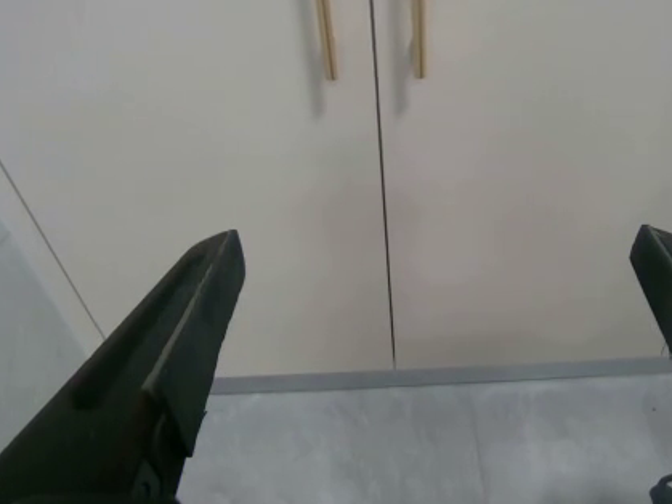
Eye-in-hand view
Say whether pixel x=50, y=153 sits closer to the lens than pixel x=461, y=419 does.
yes
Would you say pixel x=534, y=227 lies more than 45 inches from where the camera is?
no
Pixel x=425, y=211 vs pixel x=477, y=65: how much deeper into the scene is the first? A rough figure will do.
approximately 4 inches
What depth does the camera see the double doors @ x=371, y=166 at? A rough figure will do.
approximately 22 inches
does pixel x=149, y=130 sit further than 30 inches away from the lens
no
